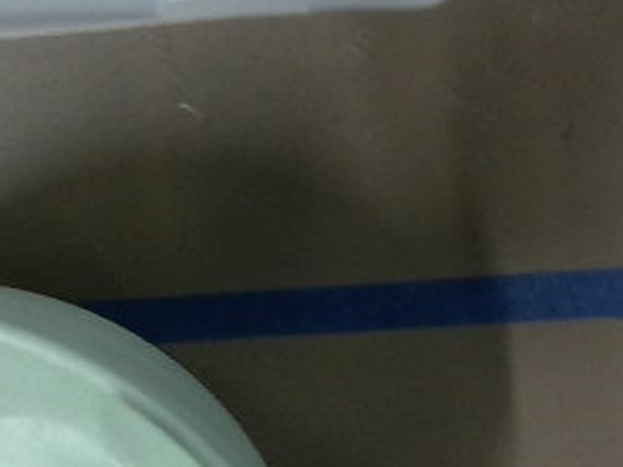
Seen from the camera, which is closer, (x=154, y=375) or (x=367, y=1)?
(x=367, y=1)

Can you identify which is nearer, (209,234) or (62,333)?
(62,333)

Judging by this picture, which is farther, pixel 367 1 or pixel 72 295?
pixel 72 295

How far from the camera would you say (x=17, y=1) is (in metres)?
0.110

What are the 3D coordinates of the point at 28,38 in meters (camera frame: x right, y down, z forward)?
(-0.053, -0.036, 0.182)

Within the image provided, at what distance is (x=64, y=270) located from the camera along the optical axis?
19.4 centimetres

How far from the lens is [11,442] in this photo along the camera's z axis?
0.648 feet

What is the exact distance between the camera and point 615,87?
17.8cm

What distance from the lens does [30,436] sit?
196mm

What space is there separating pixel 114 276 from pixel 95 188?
0.059 ft

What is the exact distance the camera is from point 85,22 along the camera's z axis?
0.593 ft

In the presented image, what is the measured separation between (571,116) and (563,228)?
0.021m

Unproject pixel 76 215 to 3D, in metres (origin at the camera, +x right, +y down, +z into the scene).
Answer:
(-0.046, -0.004, 0.191)

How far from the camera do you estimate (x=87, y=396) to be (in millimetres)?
189

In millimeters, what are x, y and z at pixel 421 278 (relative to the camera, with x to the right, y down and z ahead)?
(21, 9, 189)

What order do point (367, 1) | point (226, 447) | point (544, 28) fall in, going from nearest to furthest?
1. point (367, 1)
2. point (226, 447)
3. point (544, 28)

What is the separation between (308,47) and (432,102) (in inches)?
0.99

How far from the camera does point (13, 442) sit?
19.8 cm

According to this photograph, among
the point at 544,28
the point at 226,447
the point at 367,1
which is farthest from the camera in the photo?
the point at 544,28

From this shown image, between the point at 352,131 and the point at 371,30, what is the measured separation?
0.75 inches

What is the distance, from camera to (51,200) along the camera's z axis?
0.624 ft

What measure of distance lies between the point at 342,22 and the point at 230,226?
0.044 meters

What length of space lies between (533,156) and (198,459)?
0.272ft
